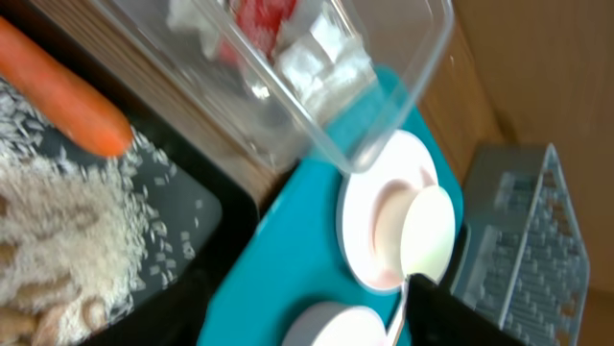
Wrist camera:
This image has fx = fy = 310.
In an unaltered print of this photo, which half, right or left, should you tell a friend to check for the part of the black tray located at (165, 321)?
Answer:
left
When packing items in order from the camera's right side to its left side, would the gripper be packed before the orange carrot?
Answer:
yes
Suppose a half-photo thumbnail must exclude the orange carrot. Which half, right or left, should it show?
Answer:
right
